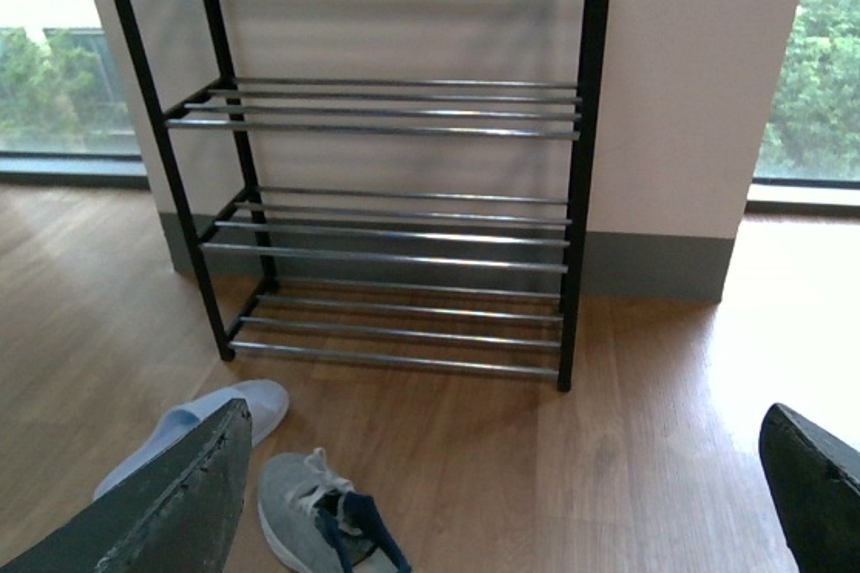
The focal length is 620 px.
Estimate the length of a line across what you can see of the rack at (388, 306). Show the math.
True size: about 48.0 cm
Edges: (158, 147), (593, 147)
Apparent size = 593 - 158 = 435 px
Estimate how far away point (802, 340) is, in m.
0.927
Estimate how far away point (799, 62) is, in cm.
113.6
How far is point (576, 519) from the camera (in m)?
0.674
